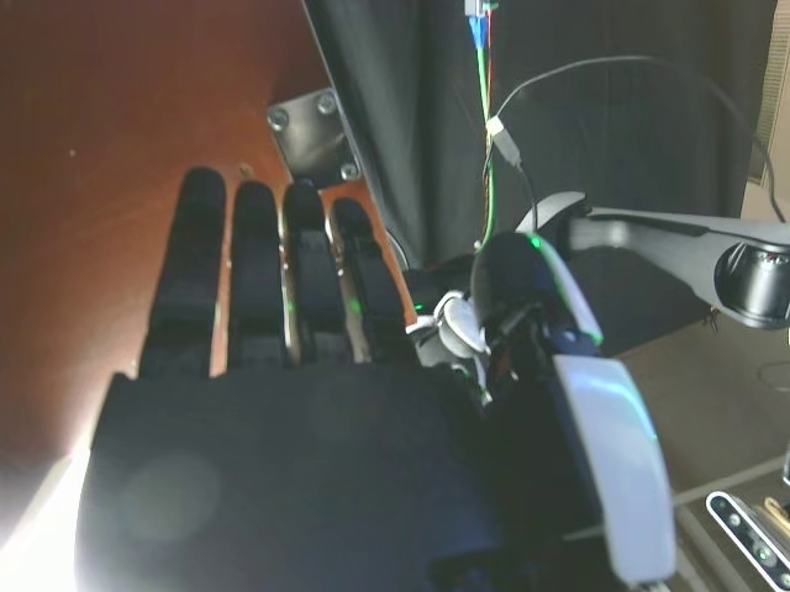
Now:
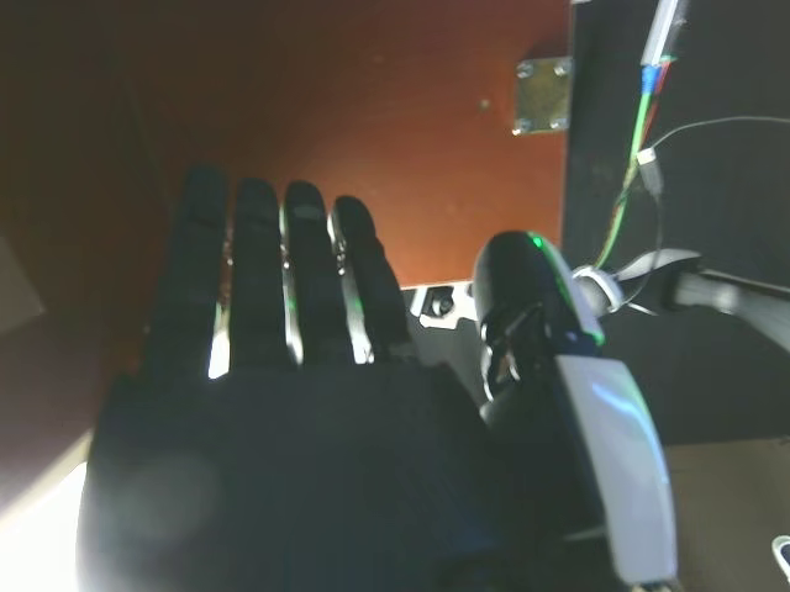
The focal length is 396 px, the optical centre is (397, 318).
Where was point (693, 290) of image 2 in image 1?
[585, 234]
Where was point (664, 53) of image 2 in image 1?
[484, 2]
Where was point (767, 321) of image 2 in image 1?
[659, 254]
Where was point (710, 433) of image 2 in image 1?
[642, 335]
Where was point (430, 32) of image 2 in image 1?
[134, 107]
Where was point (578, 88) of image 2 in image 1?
[422, 37]
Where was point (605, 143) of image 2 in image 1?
[468, 90]
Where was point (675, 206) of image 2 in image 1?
[555, 134]
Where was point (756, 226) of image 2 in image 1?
[636, 132]
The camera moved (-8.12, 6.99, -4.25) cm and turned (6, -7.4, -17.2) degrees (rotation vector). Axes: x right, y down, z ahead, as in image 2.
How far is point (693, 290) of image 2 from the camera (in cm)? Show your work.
In image 1: (585, 234)
Lens distortion: too large to triangulate
Depth ≈ 54.4 cm
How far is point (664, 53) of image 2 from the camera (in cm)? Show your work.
In image 1: (484, 2)
Lens distortion: too large to triangulate
Depth ≈ 38.6 cm
